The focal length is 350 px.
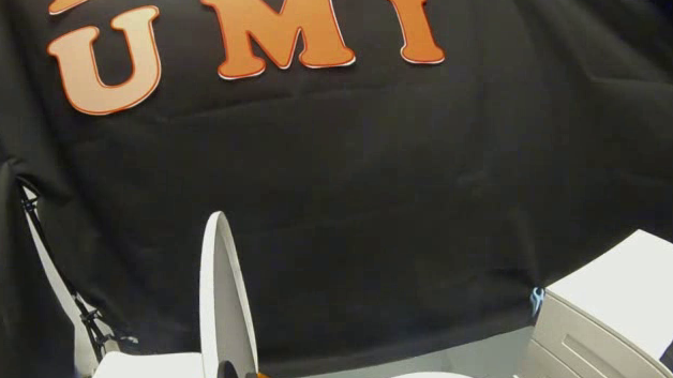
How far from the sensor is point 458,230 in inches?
49.07

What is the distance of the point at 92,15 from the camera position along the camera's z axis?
2.255 ft

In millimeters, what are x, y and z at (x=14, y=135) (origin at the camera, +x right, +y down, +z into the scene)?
(-893, -231, 663)

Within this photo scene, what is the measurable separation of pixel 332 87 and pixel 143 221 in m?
0.736

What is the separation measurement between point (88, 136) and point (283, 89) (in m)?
0.591

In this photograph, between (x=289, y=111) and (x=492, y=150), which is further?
(x=492, y=150)

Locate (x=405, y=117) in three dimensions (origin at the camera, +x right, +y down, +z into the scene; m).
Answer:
(0.229, -0.261, 1.063)

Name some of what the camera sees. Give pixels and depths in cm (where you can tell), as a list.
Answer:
- toilet lid (224, 291)
- grey floor (483, 354): 144.2 cm
- white drawer cabinet (595, 367)

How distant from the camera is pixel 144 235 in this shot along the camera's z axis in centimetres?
94.6

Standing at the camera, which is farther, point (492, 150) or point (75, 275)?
point (492, 150)

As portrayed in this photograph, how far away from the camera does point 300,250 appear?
3.607 ft

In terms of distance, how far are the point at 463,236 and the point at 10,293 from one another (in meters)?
1.534

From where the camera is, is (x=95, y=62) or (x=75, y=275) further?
(x=75, y=275)

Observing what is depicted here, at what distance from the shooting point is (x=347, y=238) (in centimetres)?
113.1

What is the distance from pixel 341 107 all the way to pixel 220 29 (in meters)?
0.427

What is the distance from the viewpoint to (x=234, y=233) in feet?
3.361

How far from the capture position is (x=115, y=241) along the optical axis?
948mm

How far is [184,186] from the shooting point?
937mm
